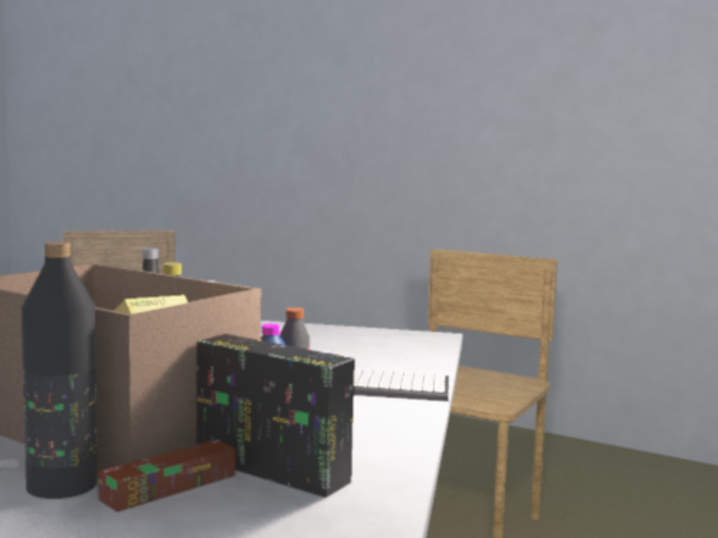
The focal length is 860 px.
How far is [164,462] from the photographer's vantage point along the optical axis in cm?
106.1

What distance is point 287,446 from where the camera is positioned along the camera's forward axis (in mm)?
1093

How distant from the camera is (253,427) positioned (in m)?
1.119

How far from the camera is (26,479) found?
104.5cm

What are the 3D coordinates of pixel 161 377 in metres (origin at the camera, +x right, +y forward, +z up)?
(-0.260, 1.115, -0.143)

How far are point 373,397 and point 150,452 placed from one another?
487 millimetres

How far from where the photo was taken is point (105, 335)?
3.557 feet

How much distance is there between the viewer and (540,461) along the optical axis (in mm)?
2810

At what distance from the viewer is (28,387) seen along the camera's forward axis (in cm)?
101.9

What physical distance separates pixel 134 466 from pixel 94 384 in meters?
0.113

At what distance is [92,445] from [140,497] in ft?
0.312

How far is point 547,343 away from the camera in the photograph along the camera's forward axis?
275.3 cm

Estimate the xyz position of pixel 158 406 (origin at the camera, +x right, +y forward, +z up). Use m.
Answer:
(-0.264, 1.117, -0.181)

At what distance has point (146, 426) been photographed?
1.100 m

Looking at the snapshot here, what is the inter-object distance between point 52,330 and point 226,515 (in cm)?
30.2

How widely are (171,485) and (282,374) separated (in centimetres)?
19.3

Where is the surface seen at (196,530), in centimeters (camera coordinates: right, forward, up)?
(-18.5, 96.8, -29.7)
